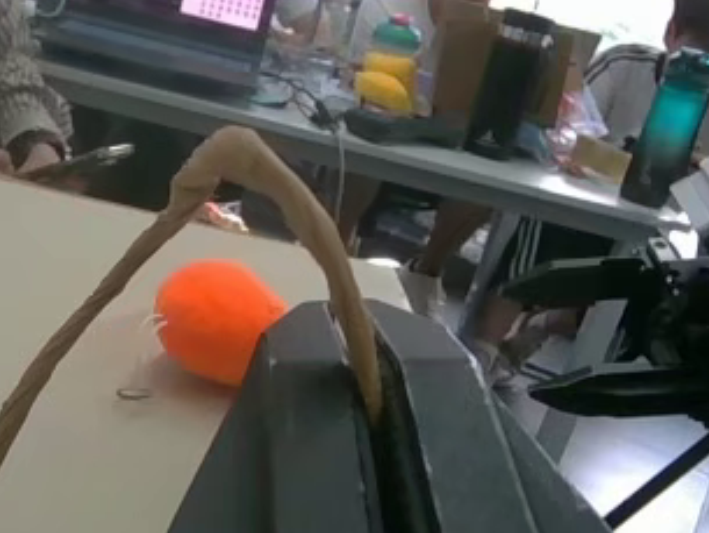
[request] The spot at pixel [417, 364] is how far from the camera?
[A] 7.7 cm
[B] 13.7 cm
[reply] [A] 7.7 cm
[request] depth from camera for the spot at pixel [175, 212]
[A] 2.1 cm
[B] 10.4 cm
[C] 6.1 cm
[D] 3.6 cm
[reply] [B] 10.4 cm
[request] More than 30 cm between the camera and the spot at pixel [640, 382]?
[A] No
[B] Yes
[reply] [B] Yes
